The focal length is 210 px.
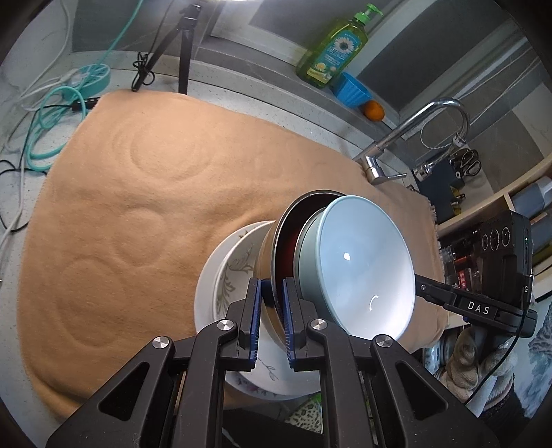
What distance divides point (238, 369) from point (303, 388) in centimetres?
14.3

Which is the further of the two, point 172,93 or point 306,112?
point 306,112

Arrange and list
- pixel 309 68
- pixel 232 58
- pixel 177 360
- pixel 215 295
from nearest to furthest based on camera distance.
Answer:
pixel 177 360
pixel 215 295
pixel 232 58
pixel 309 68

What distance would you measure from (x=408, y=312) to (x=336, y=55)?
51.3 cm

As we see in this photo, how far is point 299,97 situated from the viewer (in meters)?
0.449

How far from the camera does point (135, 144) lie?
0.219 meters

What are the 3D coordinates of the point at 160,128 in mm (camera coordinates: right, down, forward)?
(-158, -142, 246)

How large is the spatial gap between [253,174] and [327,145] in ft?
0.985

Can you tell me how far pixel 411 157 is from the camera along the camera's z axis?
0.644m

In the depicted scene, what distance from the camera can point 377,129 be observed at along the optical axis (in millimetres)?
544

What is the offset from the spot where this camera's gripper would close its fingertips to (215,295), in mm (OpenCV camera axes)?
(-45, 18, 27)

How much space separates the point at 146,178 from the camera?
0.213 meters

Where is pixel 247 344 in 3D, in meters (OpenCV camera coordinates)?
(-0.009, 0.043, 0.070)

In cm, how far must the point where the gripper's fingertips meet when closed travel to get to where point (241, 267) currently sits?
7.1

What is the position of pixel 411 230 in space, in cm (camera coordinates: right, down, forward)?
(37.7, 0.4, 48.6)

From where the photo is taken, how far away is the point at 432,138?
22.65 inches

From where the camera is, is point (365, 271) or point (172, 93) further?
point (172, 93)

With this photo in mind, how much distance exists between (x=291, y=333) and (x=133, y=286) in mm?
173

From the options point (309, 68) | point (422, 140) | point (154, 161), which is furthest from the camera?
point (422, 140)

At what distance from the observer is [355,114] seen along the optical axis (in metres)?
0.498

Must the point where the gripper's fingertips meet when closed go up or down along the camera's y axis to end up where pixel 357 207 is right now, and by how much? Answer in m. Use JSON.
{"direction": "up", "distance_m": 0.050}

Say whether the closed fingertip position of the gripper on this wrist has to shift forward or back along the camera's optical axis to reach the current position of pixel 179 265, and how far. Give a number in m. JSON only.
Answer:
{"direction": "forward", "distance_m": 0.069}

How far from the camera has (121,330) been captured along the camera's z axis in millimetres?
146

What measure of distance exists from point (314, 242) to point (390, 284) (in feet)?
0.281

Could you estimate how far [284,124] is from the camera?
446 millimetres

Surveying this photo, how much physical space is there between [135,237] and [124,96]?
0.822 feet

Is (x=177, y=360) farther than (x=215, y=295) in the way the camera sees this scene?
No
